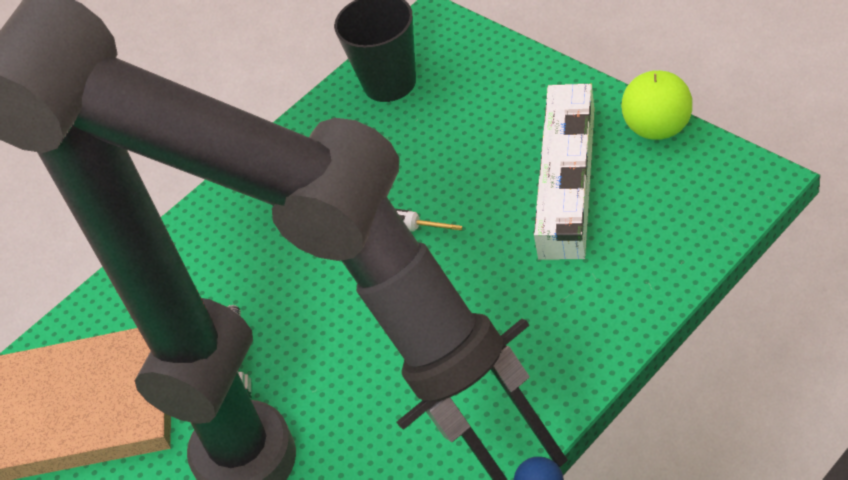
excess range of pixel [725, 319] relative to pixel [296, 141] (m): 1.21
the cup located at [386, 60] / the box located at [565, 173] distance (m): 0.24
camera depth of pixel [475, 394] (m): 1.27
spatial distance pixel [359, 118] to pixel [296, 141] (m): 0.55
